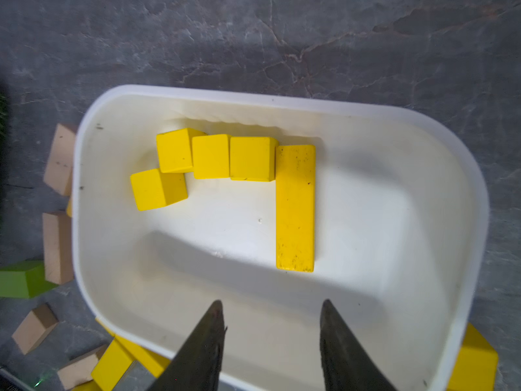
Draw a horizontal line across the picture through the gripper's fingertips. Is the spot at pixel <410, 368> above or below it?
below

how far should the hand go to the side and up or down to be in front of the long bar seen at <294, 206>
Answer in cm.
1.8 cm right; 0.3 cm up

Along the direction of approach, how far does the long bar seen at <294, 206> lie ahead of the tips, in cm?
8.2 cm

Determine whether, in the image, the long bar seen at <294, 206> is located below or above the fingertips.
above

